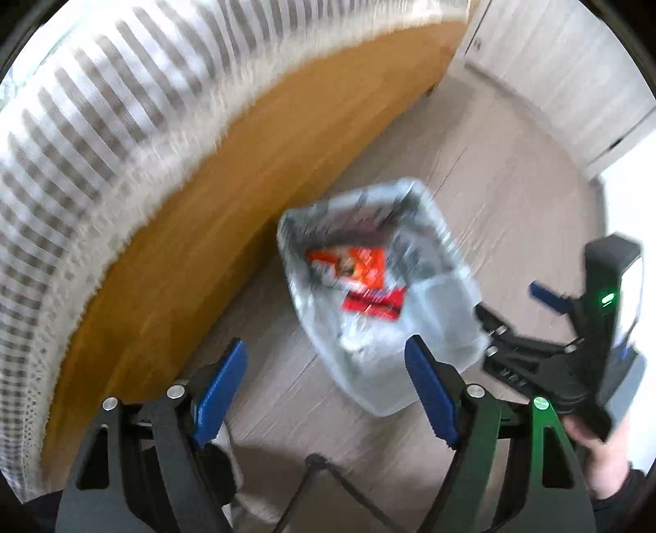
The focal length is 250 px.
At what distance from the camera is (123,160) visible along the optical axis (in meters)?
0.073

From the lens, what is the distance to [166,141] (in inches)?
3.52

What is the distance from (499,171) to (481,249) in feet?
0.964

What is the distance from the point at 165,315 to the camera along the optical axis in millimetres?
224

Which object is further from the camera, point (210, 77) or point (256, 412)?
point (256, 412)

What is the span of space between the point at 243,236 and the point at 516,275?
61.4cm

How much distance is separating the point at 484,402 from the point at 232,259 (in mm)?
290

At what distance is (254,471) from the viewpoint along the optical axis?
0.373 metres

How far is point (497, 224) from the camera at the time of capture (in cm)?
52.9

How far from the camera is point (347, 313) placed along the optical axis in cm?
40.5

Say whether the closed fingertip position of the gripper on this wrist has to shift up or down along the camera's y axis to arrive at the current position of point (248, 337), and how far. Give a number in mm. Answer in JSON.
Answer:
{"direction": "down", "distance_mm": 78}

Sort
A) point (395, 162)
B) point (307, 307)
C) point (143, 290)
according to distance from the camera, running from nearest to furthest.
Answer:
point (143, 290) < point (307, 307) < point (395, 162)

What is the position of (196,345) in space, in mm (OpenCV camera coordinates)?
(-227, 124, 394)

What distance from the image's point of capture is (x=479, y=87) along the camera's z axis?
68.3 centimetres

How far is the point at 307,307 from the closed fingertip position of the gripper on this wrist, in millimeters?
142

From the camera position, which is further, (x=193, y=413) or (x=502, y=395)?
(x=502, y=395)

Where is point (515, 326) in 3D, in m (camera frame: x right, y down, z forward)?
(0.453, 0.121, 0.472)

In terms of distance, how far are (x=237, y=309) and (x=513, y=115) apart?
47.31 inches

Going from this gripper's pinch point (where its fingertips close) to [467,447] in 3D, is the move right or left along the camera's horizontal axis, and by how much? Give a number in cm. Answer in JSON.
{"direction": "right", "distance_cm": 3.7}

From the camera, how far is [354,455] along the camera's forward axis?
0.397m

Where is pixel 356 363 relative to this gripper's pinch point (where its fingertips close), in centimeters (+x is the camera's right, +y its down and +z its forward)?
(5.0, 10.4, 25.1)

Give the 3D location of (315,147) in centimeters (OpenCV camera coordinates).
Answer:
(-1.1, -14.9, 26.8)

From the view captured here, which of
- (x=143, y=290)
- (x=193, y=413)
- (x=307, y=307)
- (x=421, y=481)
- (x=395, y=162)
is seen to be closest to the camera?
(x=193, y=413)

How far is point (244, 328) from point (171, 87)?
417 millimetres

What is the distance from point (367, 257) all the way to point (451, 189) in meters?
0.331

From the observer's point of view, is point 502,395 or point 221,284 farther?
point 502,395

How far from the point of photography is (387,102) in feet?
1.123
